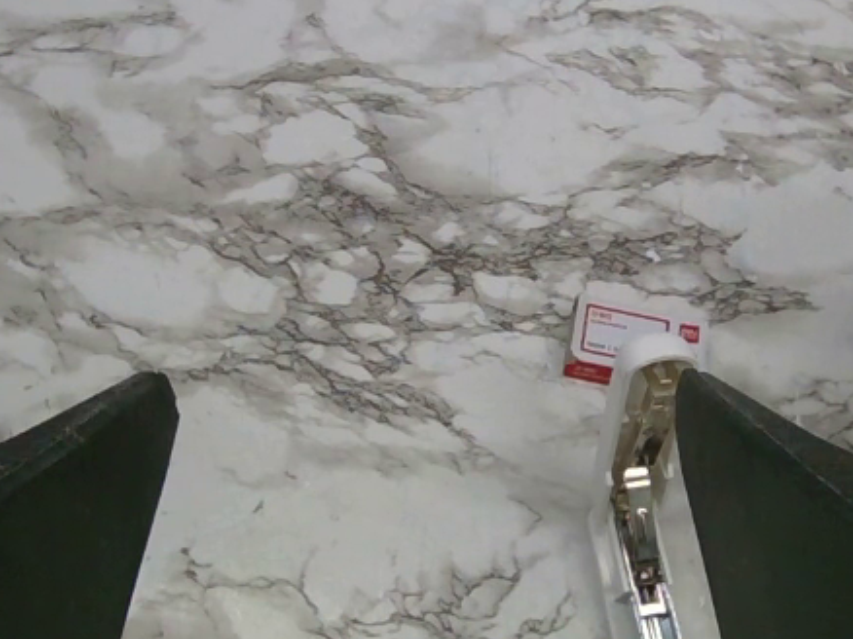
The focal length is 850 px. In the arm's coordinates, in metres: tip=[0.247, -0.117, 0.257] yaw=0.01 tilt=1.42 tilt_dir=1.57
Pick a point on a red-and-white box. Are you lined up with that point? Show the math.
Red-and-white box: at (591, 357)
Where the gripper would land if it went straight down: (394, 627)
Offset right in the image ~ 0.090 m
Offset up in the image ~ 0.121 m
Image right, in the arm's axes = (cos(yaw), sin(yaw)) = (cos(0.01), sin(0.01)) = (1.000, 0.010)
Image up, in the arm's axes = (-sin(yaw), cos(yaw)) = (-0.010, 1.000)
Move = offset right * image right + offset up * image up = 0.090 * (1.000, 0.010) + 0.121 * (-0.010, 1.000) = (0.089, 0.122) m
Goal = tip + move = (0.247, -0.117) + (0.089, 0.122) = (0.336, 0.005) m
Distance to move = sqrt(0.089**2 + 0.122**2) = 0.151 m
Lined up (within 0.02 m)? 0.151 >= 0.02, so no
